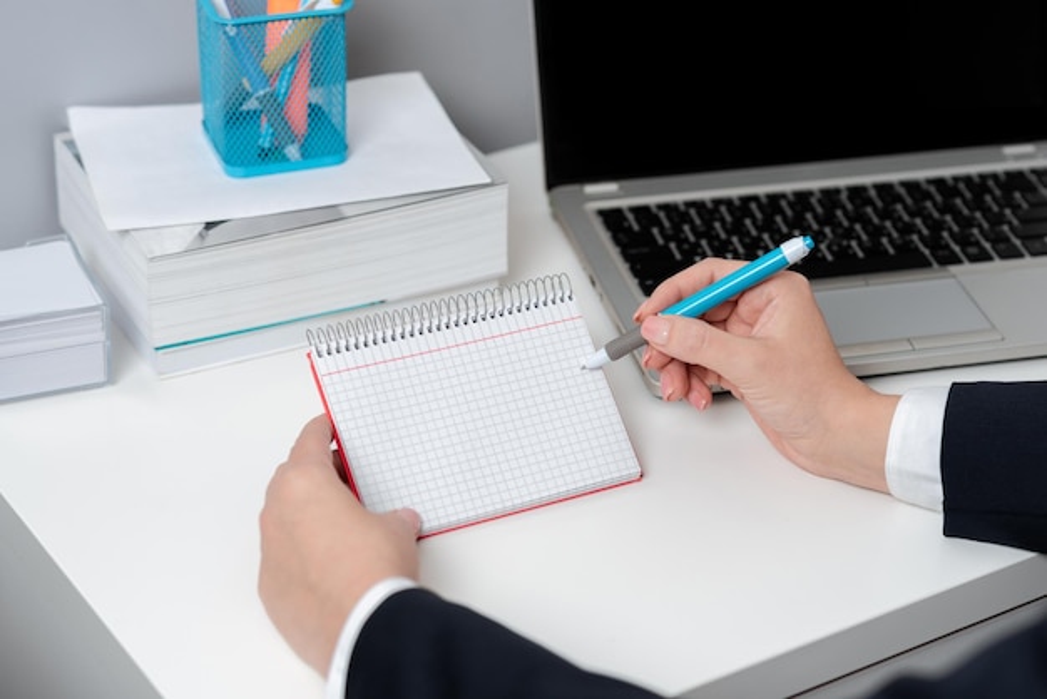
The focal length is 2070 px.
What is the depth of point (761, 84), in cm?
132.1
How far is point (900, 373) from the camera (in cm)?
119.5
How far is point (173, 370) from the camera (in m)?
1.17
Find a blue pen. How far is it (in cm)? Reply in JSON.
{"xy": [711, 296], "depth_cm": 111.5}
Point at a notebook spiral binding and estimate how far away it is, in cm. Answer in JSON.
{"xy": [440, 313], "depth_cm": 112.3}
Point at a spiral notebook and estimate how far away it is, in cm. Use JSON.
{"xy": [470, 405], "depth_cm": 110.1}
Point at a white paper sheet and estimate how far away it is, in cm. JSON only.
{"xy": [199, 186], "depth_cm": 118.7}
